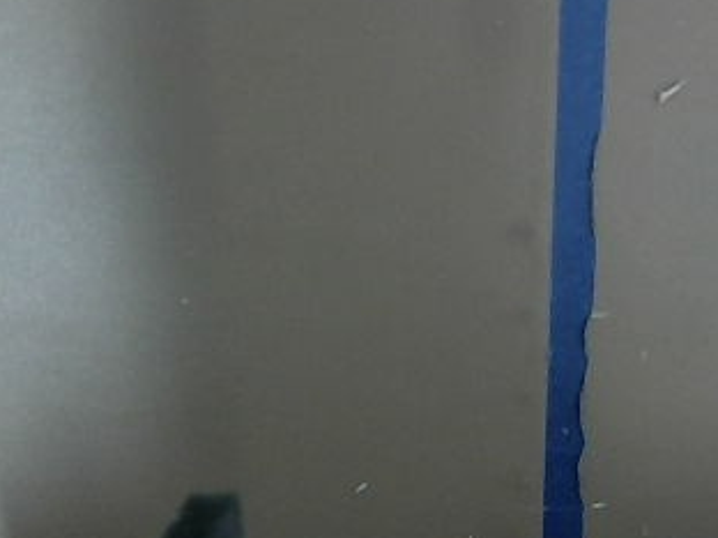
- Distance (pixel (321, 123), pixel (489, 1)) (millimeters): 44
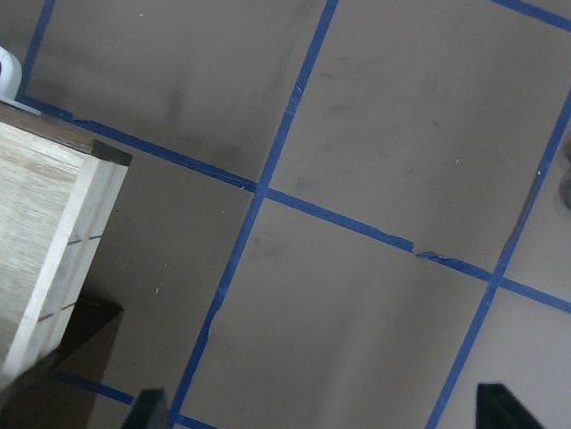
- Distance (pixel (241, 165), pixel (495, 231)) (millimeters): 247
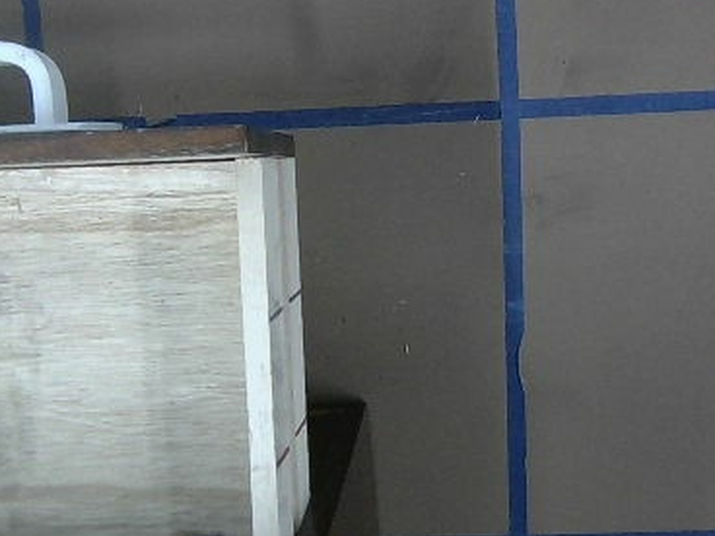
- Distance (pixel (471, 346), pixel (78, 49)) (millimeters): 259
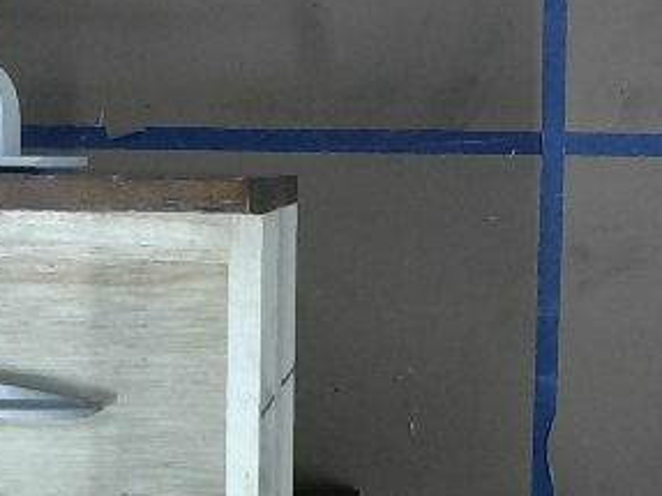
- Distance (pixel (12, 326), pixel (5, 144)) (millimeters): 69
